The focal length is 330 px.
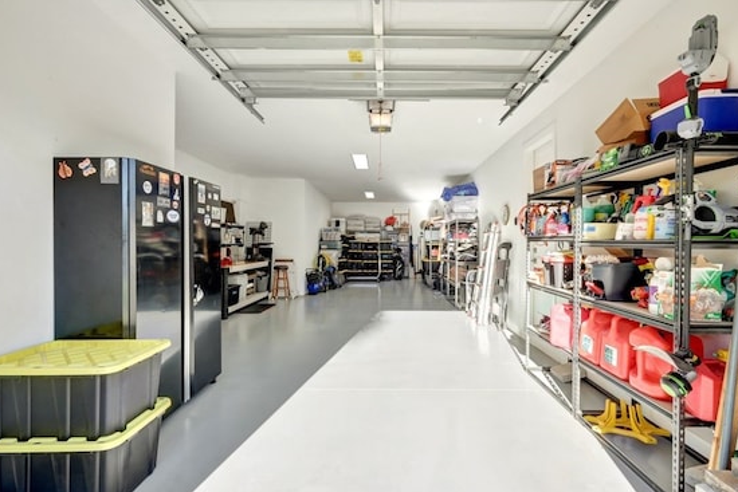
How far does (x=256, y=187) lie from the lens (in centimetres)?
801

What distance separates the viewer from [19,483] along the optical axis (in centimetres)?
152

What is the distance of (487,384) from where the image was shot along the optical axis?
268 cm

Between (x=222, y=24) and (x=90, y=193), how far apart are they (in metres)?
1.38

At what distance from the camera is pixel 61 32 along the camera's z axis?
2.05 m

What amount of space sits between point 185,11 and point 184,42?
0.88ft

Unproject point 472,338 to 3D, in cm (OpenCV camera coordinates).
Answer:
(133, 117, 405)

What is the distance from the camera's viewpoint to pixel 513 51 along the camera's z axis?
2516 millimetres

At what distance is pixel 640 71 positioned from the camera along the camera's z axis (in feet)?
7.14

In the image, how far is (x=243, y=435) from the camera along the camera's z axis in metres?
2.10

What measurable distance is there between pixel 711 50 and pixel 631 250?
51.5 inches

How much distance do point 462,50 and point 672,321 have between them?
87.2 inches

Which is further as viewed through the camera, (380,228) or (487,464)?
(380,228)

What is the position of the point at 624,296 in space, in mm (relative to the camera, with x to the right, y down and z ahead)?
(1547, 310, 1883)

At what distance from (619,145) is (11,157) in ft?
10.5

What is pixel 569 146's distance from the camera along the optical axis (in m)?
3.03

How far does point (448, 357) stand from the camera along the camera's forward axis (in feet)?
11.1

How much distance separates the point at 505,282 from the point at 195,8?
176 inches

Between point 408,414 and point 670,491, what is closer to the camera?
point 670,491

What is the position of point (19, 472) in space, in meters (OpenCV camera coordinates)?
(-1.50, 0.99, 1.52)

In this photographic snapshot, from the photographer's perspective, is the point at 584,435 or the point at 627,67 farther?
the point at 627,67

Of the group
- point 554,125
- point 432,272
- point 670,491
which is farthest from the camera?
point 432,272

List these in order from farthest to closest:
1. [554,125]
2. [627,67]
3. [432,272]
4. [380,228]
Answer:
1. [380,228]
2. [432,272]
3. [554,125]
4. [627,67]
